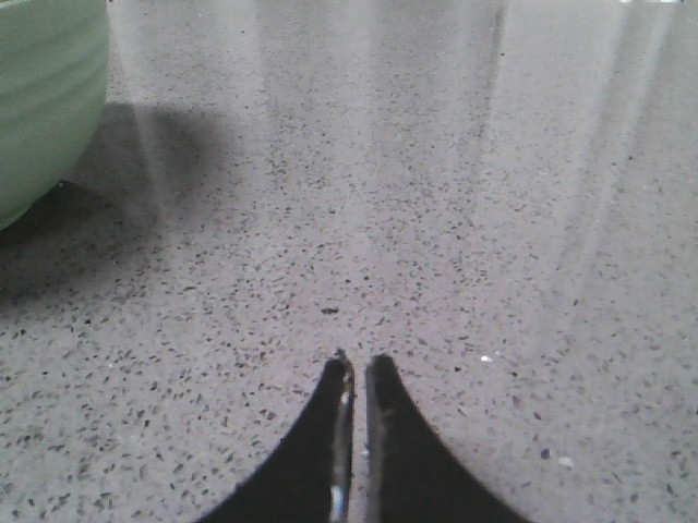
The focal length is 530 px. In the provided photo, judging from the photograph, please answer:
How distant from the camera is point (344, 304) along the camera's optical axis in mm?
193

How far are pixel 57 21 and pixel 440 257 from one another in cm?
15.8

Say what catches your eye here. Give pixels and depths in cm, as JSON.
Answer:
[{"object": "green bowl", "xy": [44, 98], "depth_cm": 18.1}]

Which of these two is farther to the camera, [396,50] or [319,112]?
[396,50]

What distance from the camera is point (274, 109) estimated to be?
1.113 feet

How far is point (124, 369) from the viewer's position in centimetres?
16.9

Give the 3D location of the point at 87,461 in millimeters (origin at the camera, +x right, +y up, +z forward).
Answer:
(-71, -57, 144)

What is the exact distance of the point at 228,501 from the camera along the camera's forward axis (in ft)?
0.221

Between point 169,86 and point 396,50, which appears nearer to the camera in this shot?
point 169,86

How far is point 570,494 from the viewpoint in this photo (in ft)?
0.447

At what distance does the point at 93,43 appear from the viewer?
0.200 m

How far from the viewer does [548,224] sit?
234mm

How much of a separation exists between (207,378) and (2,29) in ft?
0.392

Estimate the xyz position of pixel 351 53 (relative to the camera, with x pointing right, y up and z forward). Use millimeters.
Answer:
(-1, 157, 429)

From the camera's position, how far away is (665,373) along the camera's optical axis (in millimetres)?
167

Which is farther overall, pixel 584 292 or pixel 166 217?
pixel 166 217

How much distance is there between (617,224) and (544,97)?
14.9 cm

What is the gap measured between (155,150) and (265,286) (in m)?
0.136
